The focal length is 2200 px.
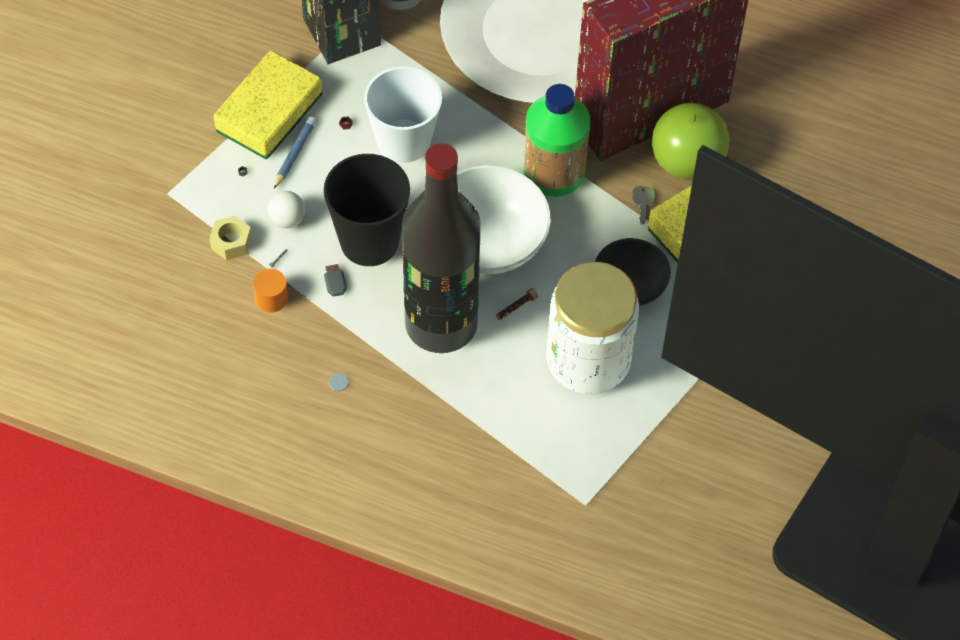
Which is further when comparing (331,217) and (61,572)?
(61,572)

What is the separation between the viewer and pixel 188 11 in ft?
8.16

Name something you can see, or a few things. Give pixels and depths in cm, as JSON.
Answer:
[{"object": "bowl", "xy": [639, 266], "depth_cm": 232.0}, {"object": "cylinder", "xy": [270, 290], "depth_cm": 226.7}]

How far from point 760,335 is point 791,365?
4.1 centimetres

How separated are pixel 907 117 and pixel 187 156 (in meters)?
0.79

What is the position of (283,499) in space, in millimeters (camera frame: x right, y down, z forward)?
(-195, 178, 2184)

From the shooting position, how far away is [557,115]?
7.453ft

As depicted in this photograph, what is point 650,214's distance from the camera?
7.612 feet

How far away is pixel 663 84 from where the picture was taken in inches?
91.74

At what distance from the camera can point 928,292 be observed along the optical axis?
179.7 cm

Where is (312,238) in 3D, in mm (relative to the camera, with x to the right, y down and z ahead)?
(-177, -86, 2336)

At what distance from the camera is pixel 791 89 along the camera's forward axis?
244.7cm

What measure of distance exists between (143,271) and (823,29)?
81.0 centimetres

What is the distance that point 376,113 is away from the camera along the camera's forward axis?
2374 millimetres

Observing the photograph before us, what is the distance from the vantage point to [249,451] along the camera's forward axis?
7.250 feet

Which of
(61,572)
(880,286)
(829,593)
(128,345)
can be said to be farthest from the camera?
(61,572)

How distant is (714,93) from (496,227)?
28.7 cm

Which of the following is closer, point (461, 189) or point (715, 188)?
point (715, 188)
